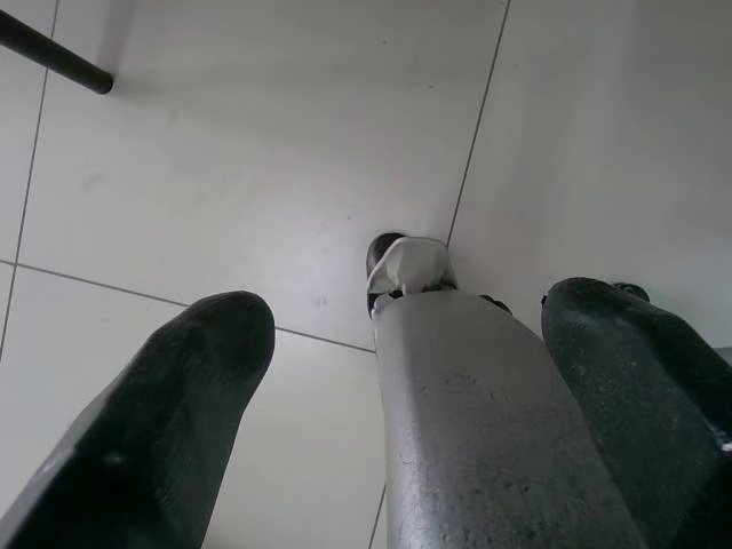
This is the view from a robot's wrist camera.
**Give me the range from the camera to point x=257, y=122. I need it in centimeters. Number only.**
61

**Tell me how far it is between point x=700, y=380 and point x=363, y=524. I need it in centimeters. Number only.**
67

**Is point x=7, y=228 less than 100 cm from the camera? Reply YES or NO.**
YES.

